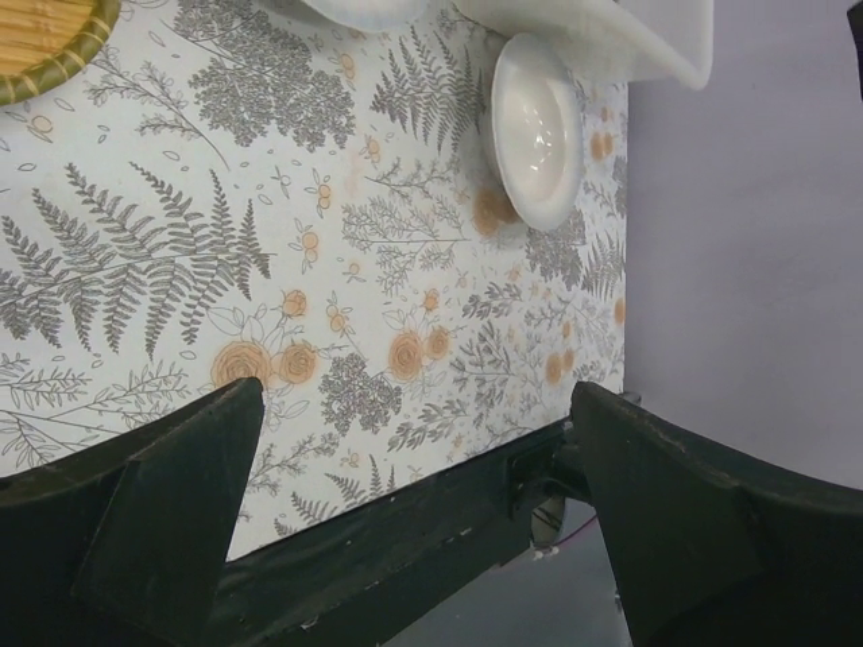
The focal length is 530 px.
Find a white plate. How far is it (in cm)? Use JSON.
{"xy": [531, 138], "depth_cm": 54.8}
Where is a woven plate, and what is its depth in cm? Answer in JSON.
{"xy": [49, 37], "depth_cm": 22.4}
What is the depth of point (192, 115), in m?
0.29
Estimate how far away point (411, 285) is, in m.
0.43
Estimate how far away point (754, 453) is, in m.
0.74
